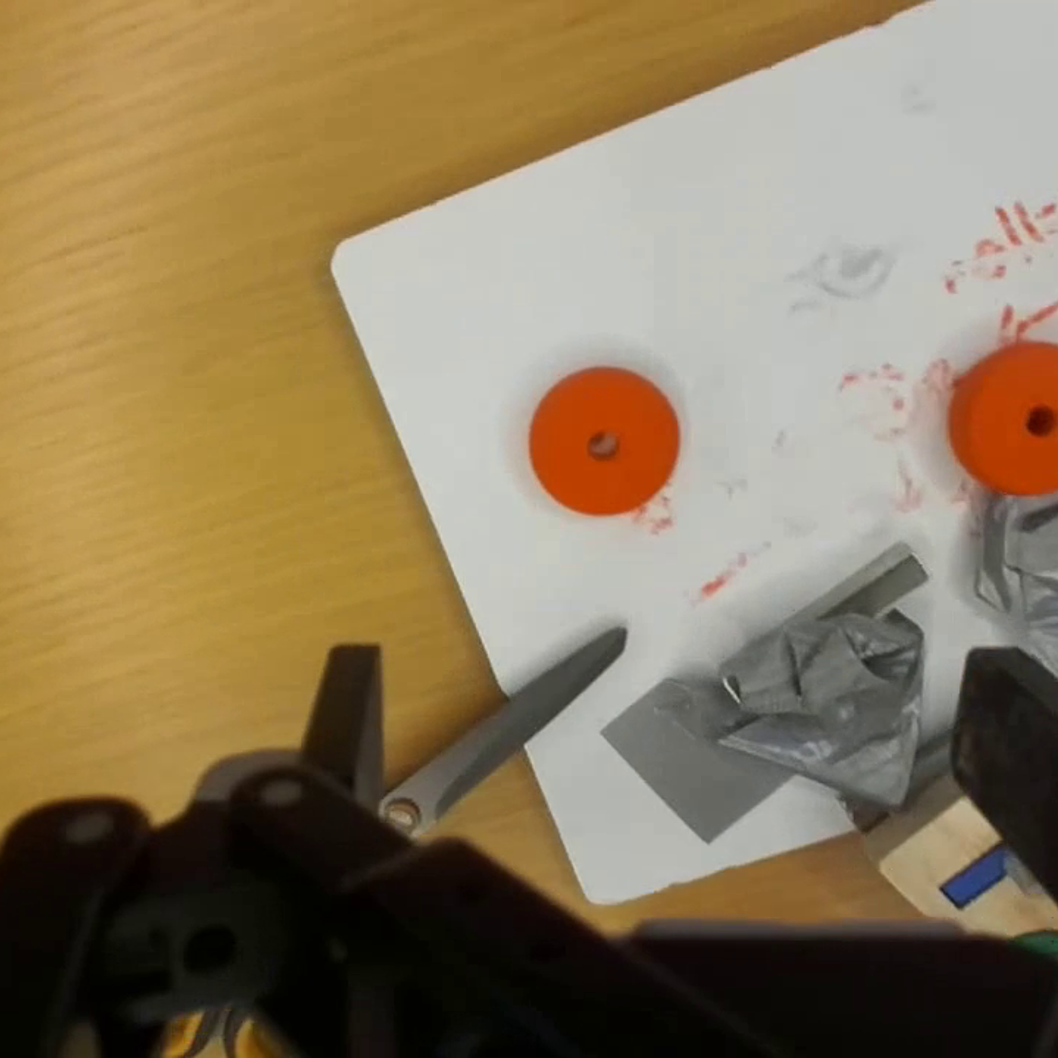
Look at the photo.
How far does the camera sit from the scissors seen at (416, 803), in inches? about 12.1 inches
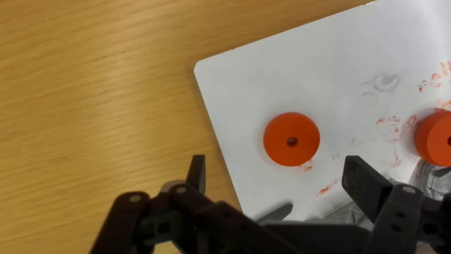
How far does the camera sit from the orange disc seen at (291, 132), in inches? about 7.0 inches
